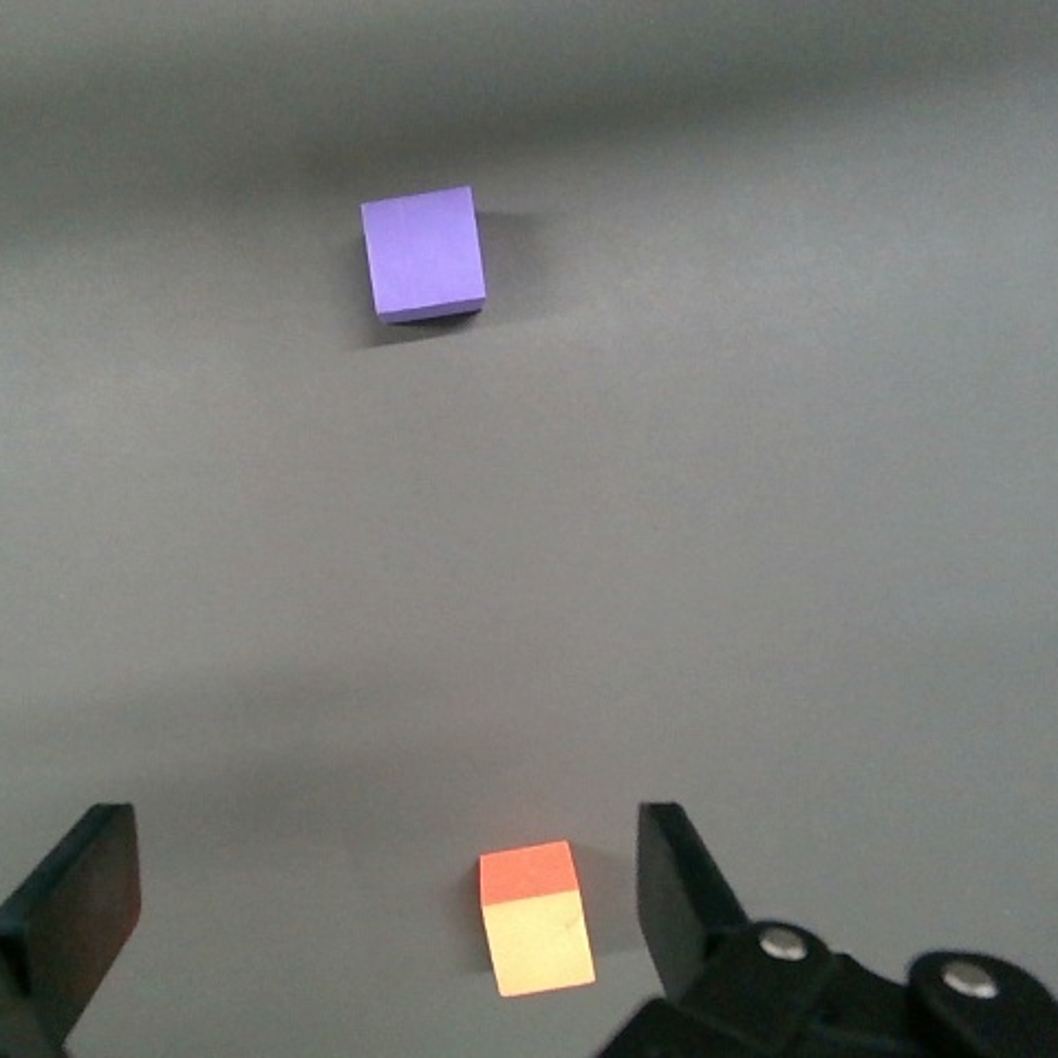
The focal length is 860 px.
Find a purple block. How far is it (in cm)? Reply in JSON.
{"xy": [424, 236], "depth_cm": 46.2}
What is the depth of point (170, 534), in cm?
55.1
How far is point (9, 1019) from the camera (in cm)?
9.0
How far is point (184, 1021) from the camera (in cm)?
59.9
